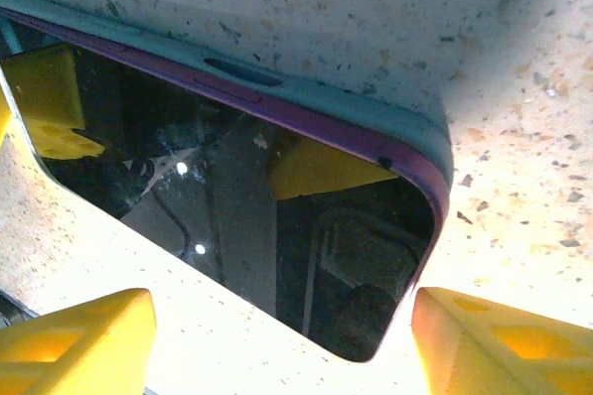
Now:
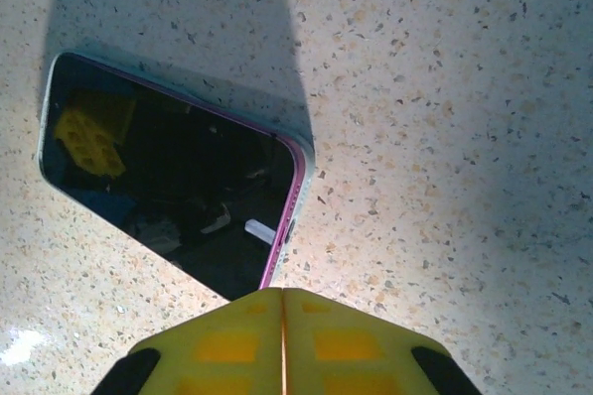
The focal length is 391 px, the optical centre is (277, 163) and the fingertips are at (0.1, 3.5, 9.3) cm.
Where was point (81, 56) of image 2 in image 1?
[10, 9]
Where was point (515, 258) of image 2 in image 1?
out of view
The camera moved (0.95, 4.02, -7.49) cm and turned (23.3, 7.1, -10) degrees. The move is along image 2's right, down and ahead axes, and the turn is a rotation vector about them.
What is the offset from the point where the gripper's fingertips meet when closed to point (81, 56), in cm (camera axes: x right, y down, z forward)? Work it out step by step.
Match in image 1: (10, 9)
Lens distortion: small
Without the rotation = (10, 9) rotated by (-23.3, -7.1, 10) degrees = (-19, 122)
Shift in x = -19 − 81 = -100 px
Pixels from centre = -19 − 277 = -296 px
Depth = (focal length × move right − pixels from centre × move ahead) / shift = (391 × 0.95 − (-296) × (-7.49)) / (-100) = (371.45 − 2217.04) / (-100) = -1845.59 / (-100) = 18.5 cm
Right of the camera ≈ -9.4 cm
Down from the camera ≈ -5.2 cm
Offset = (right, down, depth) − fingertips = (-9.4, -5.2, 18.5) − (0.1, 3.5, 9.3) = (-9.5, -8.7, 9.2) cm
If I closed now, would that point be between the fingertips? no
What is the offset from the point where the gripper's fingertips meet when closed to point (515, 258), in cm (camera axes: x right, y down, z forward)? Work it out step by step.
Match in image 1: out of view, so can't triangulate
Depth ≈ 12.9 cm
Right of the camera = (x − centre x) × depth / focal length = (515 − 277) × 12.9 / 391 = 7.9 cm
Down from the camera = (y − centre y) × depth / focal length = (258 − 163) × 12.9 / 391 = 3.1 cm
Offset = (right, down, depth) − fingertips = (7.9, 3.1, 12.9) − (0.1, 3.5, 9.3) = (7.8, -0.4, 3.6) cm
If I closed now, would that point be between the fingertips? no
